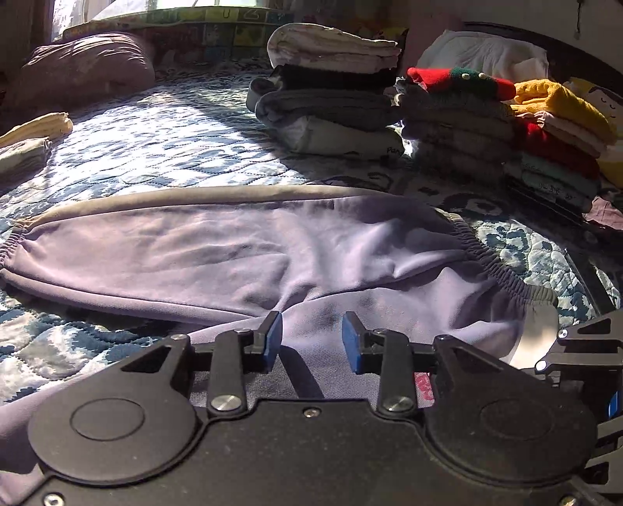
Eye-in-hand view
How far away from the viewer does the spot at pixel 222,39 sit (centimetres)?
126.2 cm
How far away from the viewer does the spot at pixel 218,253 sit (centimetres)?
23.6 cm
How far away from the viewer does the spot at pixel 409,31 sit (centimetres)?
114.7 cm
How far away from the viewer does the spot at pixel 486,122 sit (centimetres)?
44.1 cm
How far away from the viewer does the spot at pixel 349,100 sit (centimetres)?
42.9 cm
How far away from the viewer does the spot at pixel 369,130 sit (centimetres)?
45.5 cm
